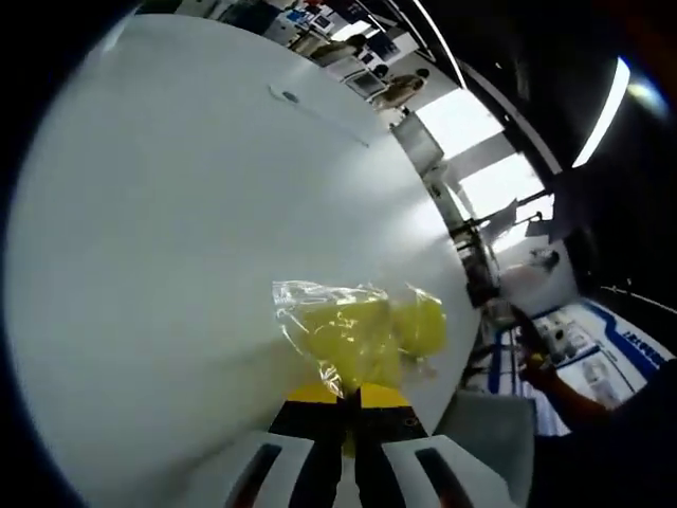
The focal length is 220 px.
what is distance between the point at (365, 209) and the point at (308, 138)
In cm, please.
13.1 centimeters
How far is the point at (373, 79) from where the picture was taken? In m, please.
1.698 meters
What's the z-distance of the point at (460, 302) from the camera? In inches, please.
22.0 inches
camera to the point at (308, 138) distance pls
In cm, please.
26.5 centimeters
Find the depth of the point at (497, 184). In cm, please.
254.0 centimeters
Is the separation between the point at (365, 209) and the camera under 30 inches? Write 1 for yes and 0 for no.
1
